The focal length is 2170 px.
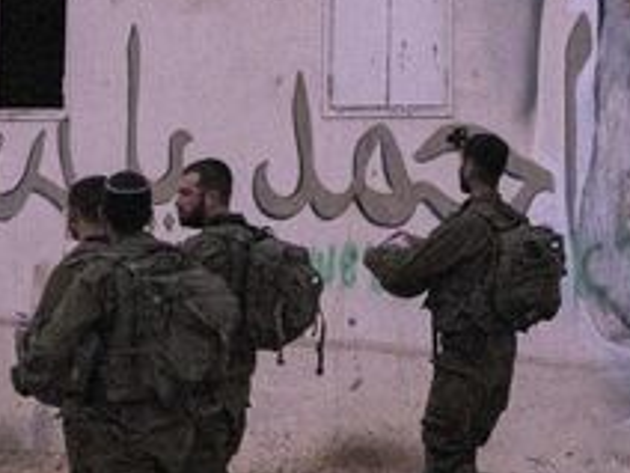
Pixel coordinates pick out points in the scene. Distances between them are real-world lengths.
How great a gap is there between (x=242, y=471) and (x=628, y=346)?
2.37 meters

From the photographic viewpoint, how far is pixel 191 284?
6.81 m

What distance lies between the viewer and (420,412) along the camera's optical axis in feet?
33.4

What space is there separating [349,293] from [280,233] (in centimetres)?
54

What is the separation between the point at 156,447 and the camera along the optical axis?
6.85 m

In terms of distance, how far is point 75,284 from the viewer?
6.68m

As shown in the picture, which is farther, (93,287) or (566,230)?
(566,230)

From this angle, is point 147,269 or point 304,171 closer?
point 147,269

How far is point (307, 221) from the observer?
35.0ft

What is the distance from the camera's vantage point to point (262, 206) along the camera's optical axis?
1084 cm

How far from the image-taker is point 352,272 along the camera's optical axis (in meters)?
10.5

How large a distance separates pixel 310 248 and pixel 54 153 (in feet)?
5.74

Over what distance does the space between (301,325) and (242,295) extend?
9.5 inches

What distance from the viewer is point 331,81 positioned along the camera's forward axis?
34.6 feet

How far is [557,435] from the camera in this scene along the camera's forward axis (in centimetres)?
970

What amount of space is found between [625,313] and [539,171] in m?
0.78

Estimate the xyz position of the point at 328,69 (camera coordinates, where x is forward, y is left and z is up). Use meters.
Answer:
(10.56, -0.06, 0.81)

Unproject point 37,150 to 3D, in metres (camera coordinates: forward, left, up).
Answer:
(11.71, 1.49, 0.46)

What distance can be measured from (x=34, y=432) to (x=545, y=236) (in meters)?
4.43

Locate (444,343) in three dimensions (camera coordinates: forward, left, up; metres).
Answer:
(8.17, -0.49, -0.40)
